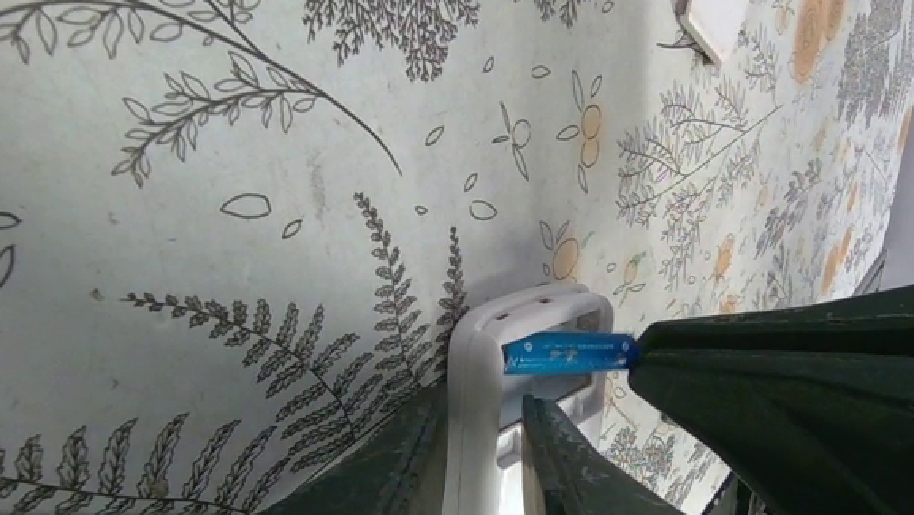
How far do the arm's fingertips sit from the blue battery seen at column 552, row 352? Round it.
2 cm
